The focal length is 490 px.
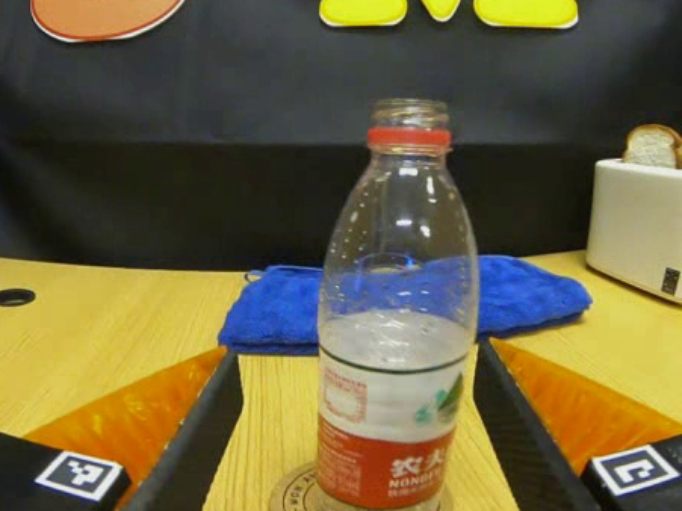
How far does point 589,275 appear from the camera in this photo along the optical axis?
0.521 metres

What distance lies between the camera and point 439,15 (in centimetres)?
48.7

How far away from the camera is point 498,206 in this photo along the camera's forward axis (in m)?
0.569

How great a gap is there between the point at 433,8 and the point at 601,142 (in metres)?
0.294

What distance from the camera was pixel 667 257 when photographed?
41.0 centimetres

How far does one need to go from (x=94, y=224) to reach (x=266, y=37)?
346 mm

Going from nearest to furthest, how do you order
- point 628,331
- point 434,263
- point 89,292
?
point 434,263
point 628,331
point 89,292

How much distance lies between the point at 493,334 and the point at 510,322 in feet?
0.061

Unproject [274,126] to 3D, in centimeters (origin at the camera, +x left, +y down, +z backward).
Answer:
(7.7, -16.4, -51.9)

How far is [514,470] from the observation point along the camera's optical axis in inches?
4.49

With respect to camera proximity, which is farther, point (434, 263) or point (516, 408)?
point (434, 263)

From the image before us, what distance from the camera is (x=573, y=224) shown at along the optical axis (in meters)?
0.590

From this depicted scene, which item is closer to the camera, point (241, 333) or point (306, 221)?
point (241, 333)

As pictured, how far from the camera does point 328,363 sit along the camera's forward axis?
0.543 ft

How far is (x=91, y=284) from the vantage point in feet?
1.636

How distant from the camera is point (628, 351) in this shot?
341mm

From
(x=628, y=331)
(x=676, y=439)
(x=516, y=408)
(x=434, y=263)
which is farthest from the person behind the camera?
(x=628, y=331)

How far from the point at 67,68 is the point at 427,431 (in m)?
0.597

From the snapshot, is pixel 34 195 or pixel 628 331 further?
pixel 34 195

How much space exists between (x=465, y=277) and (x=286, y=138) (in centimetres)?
41.3

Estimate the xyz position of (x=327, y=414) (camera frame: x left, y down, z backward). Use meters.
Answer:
(0.006, 0.070, -0.174)

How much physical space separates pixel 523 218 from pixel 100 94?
0.561 meters

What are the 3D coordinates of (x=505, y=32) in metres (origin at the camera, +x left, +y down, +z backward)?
(-0.201, -0.298, -0.493)
